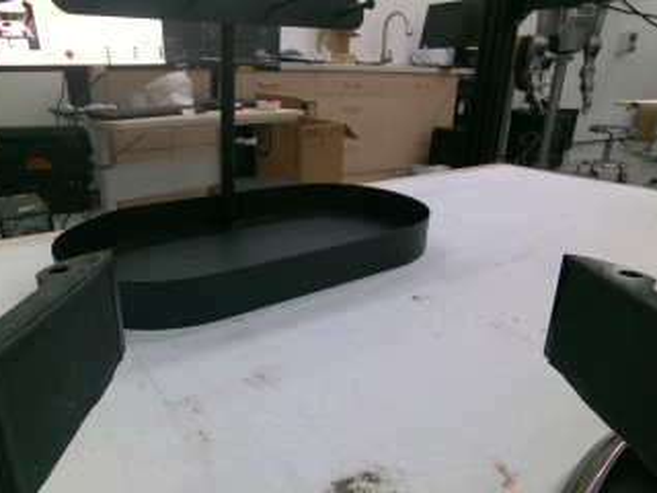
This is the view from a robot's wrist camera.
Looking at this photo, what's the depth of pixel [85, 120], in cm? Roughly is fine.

about 142 centimetres

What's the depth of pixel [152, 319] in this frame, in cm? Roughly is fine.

about 24 centimetres

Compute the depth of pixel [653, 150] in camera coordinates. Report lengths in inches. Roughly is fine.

about 145 inches

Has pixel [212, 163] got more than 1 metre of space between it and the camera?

yes

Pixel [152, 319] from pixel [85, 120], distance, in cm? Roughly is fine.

about 146 centimetres

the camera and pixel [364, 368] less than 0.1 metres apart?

no

